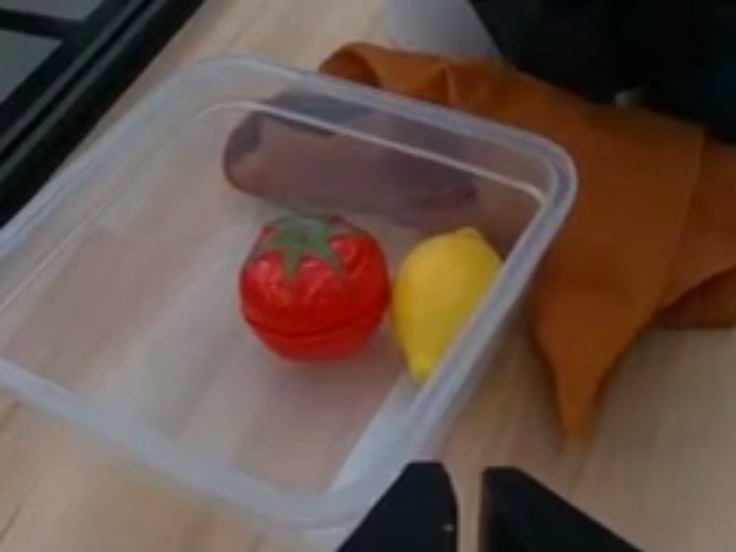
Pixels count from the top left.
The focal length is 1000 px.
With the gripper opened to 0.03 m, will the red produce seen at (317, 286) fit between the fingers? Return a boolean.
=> false
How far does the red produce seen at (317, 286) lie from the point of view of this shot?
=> 0.340 m
